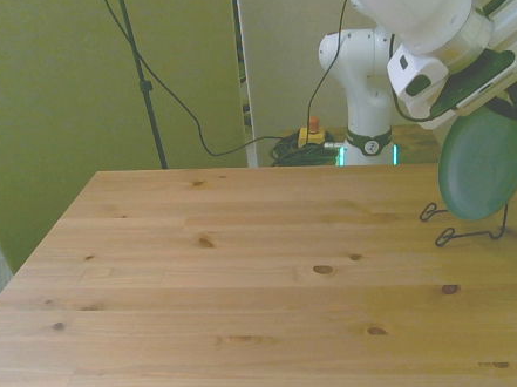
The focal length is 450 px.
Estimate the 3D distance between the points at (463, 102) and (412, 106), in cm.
7.2
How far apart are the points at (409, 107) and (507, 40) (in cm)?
13.0
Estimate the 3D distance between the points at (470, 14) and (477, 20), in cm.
1.4
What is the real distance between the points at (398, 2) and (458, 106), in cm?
19.7
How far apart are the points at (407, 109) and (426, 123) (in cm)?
4.5
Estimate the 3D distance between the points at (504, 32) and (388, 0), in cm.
15.8
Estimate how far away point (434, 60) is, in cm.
50.5
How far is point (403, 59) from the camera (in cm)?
55.2
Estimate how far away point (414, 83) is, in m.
0.54
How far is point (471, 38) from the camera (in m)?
0.49
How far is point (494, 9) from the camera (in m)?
0.50
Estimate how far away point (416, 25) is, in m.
0.46
